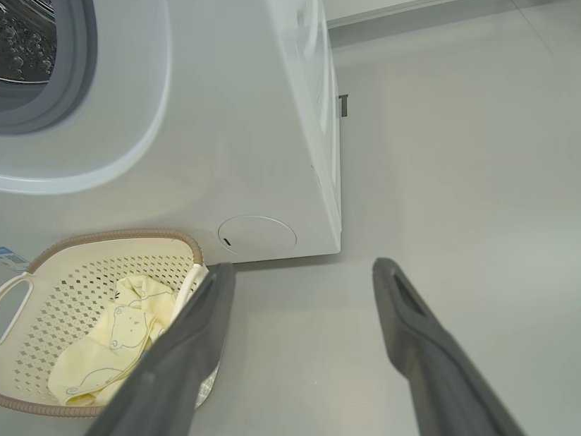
Query: Tell which is farther away: the spot at pixel x=378, y=164 or the spot at pixel x=390, y=68.
Result: Of the spot at pixel x=378, y=164 and the spot at pixel x=390, y=68, the one with the larger depth is the spot at pixel x=390, y=68.
Query: Determine whether the spot at pixel x=527, y=55 is positioned farther from the camera than the spot at pixel x=112, y=252. Answer yes or no.
Result: yes
Query: What depth does the camera see the spot at pixel x=74, y=218 at? A rough figure will do.
Result: By my estimate, the spot at pixel x=74, y=218 is 19 inches from the camera.
Query: From where this photo was taken, how far away is the spot at pixel x=279, y=286? A rough figure will do.
Result: By my estimate, the spot at pixel x=279, y=286 is 21 inches from the camera.
Query: Report the depth value at the spot at pixel x=44, y=36. A rough figure will do.
Result: The distance from the camera to the spot at pixel x=44, y=36 is 20 inches.
